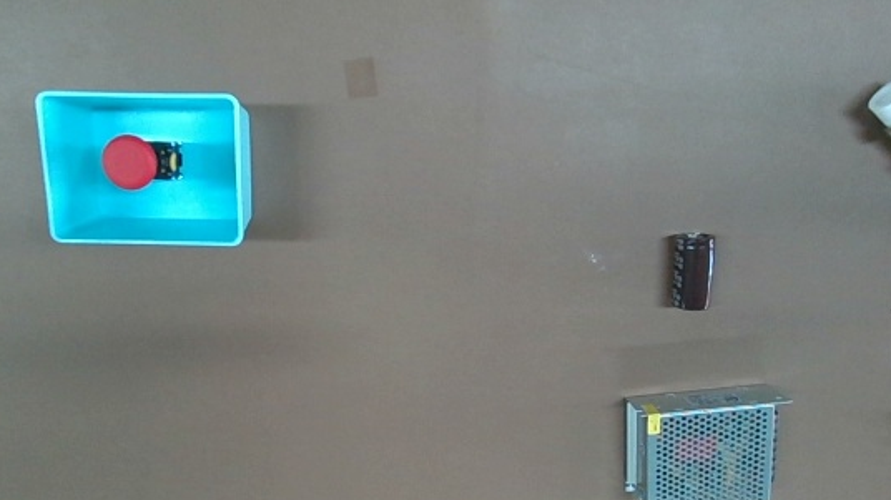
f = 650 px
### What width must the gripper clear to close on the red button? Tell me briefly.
About 37 millimetres.

